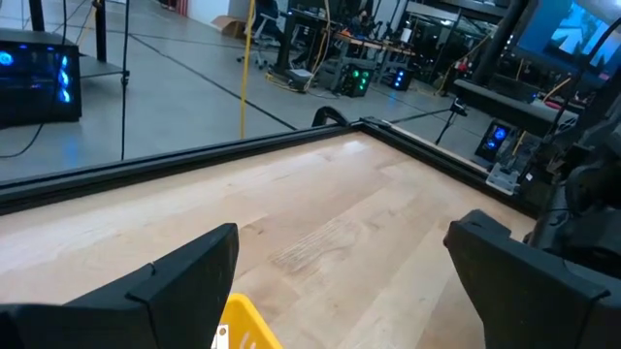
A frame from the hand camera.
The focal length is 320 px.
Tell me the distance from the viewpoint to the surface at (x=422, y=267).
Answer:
34 centimeters
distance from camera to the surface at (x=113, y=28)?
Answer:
384 centimeters
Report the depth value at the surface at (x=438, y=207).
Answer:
48 centimeters
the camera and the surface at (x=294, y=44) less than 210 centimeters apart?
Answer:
no
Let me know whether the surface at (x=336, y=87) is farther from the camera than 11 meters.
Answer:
no
